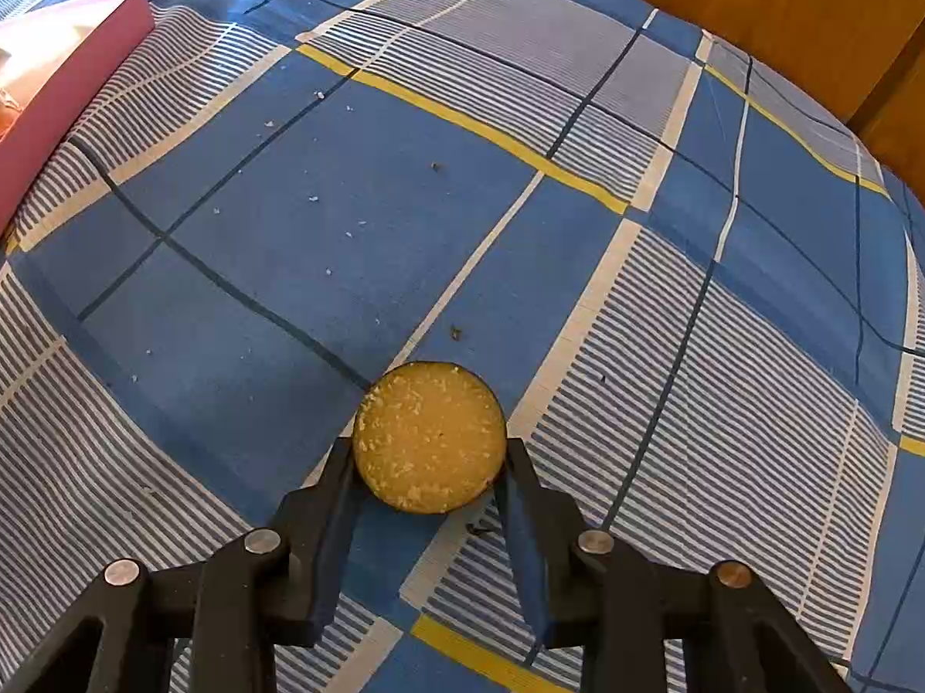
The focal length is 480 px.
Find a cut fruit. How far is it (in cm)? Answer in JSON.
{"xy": [430, 425], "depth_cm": 10.5}
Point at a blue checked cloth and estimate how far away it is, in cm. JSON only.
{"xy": [370, 139], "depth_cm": 17.1}
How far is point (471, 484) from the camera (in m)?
0.101
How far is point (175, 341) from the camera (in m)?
0.132
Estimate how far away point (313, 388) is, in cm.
13.1
